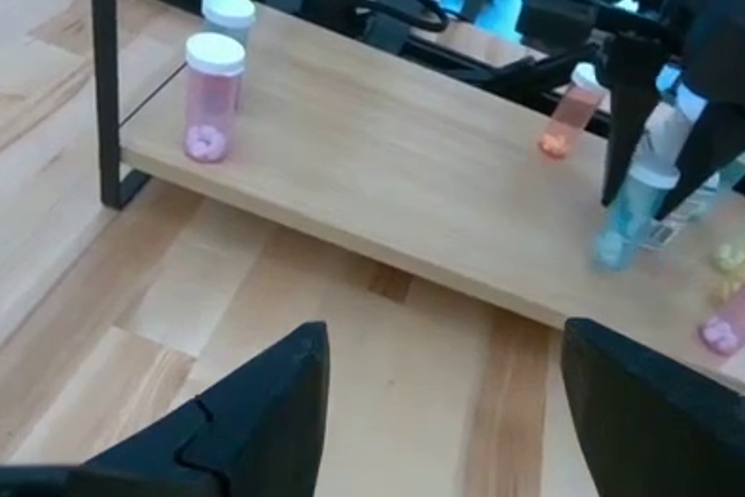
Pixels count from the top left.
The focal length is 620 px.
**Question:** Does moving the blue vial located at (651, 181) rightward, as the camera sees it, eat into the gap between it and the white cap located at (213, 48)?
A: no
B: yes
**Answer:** A

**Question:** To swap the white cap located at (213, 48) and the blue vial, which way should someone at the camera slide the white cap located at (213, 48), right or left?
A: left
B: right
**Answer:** B

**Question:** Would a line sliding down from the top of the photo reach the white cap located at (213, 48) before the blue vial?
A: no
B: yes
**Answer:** B

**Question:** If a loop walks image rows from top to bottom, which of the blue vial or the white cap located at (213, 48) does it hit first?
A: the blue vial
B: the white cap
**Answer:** B

